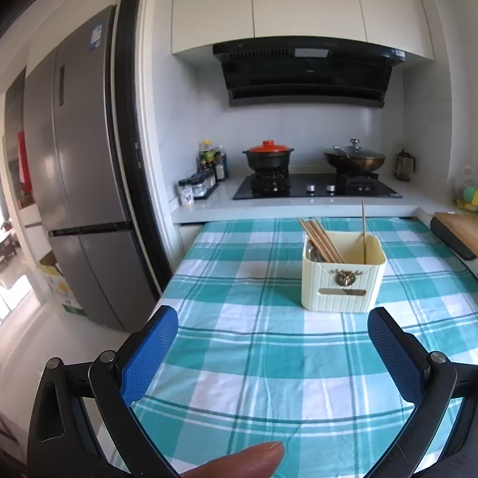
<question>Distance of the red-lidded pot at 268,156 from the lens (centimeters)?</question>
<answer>Looks like 99.2 cm.</answer>
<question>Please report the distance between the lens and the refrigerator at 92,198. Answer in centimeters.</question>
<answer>Roughly 78.7 cm from the viewpoint.</answer>
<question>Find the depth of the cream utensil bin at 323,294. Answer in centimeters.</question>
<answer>Roughly 43.8 cm from the viewpoint.</answer>
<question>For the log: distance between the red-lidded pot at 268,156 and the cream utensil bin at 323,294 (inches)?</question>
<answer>About 29.7 in.</answer>
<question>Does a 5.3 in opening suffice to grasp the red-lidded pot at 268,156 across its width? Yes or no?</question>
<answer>No.</answer>
